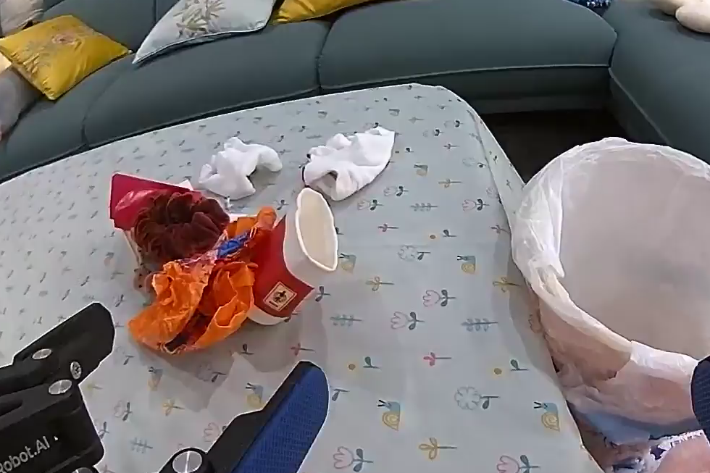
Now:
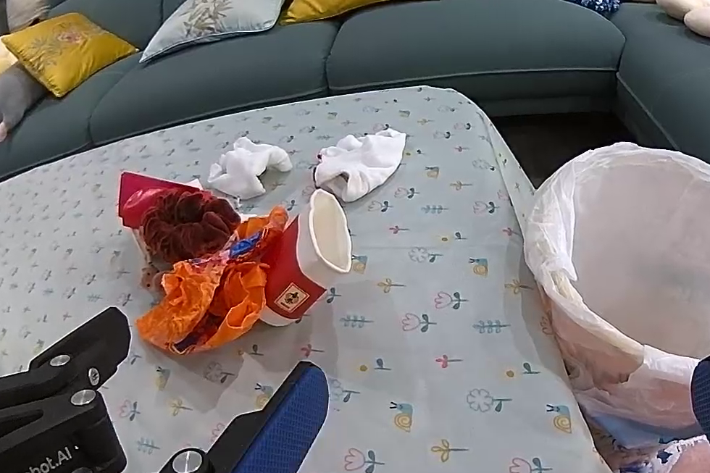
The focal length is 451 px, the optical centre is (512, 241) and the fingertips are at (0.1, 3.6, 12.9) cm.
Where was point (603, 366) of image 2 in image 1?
[592, 363]
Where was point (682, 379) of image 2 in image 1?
[671, 375]
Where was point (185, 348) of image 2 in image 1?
[176, 347]
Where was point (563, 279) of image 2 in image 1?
[550, 276]
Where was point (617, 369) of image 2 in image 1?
[606, 366]
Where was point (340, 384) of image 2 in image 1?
[331, 383]
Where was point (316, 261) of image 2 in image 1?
[303, 260]
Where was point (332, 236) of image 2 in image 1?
[319, 235]
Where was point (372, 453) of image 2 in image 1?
[360, 451]
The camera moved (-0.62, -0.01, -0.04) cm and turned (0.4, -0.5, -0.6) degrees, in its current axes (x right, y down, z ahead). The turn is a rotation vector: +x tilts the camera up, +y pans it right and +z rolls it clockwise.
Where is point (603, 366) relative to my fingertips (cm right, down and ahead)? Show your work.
In image 1: (592, 363)
Lens distortion: small
Without the rotation = (592, 363) rotated by (-0.4, 0.5, 0.6) degrees = (595, 367)
Disparity in x = 595 - 603 = -8 px, too small to triangulate
Depth by eye ≈ 28.7 cm
Right of the camera ≈ 6.1 cm
Down from the camera ≈ 8.3 cm
Offset = (right, down, depth) - fingertips = (6.1, 8.3, 28.7) - (0.1, 3.6, 12.9) = (6.0, 4.7, 15.8) cm
Between the fingers? no
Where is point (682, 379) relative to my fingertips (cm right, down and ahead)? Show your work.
In image 1: (671, 375)
Lens distortion: too large to triangulate
Depth by eye ≈ 25.0 cm
Right of the camera ≈ 10.3 cm
Down from the camera ≈ 8.3 cm
Offset = (right, down, depth) - fingertips = (10.3, 8.3, 25.0) - (0.1, 3.6, 12.9) = (10.2, 4.7, 12.1) cm
Between the fingers? no
